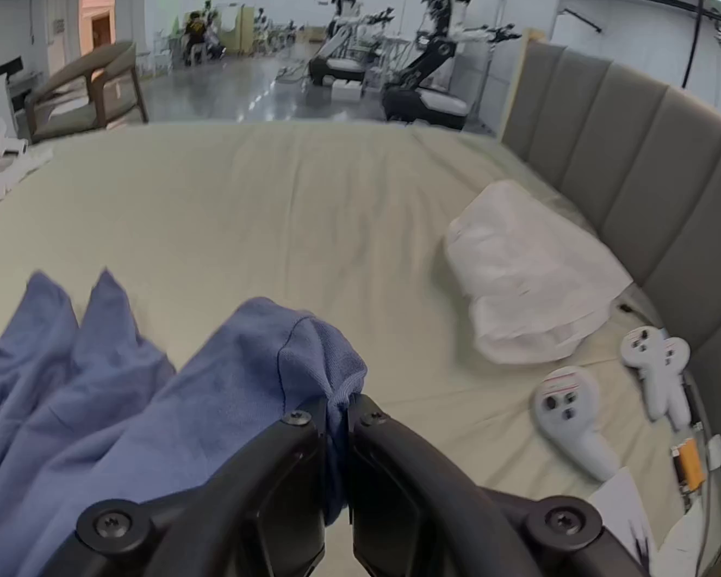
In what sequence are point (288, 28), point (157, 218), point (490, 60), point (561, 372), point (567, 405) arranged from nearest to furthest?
point (567, 405)
point (561, 372)
point (157, 218)
point (490, 60)
point (288, 28)

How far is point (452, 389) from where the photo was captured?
10.88 inches

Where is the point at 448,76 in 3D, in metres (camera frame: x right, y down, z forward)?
(1.182, -2.712, 3.273)

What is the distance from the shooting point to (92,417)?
16.4 centimetres

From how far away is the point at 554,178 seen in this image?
0.627 metres

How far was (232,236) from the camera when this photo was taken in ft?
1.238

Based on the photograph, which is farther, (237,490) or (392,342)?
(392,342)

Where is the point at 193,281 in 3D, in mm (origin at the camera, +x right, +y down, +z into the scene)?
(-189, -5, 317)

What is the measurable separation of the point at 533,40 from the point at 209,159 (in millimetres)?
917

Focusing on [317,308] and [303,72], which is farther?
[303,72]

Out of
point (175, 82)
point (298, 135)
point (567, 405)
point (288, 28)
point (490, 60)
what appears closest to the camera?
point (567, 405)

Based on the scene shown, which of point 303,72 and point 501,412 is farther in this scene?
point 303,72

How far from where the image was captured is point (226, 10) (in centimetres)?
428.7

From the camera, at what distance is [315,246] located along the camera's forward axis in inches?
15.18

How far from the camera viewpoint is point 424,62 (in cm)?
192.7

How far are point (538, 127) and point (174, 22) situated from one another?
7441mm

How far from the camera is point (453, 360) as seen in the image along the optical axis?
11.72 inches

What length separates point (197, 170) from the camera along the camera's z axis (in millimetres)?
491

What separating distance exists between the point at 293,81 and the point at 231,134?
3.736 metres

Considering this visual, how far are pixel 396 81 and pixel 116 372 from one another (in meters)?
2.618

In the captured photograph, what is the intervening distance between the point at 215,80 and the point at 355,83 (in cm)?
250.6

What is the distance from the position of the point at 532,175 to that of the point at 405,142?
332 mm

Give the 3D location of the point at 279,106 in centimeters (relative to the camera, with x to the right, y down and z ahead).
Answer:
(-78.1, -176.2, 258.8)
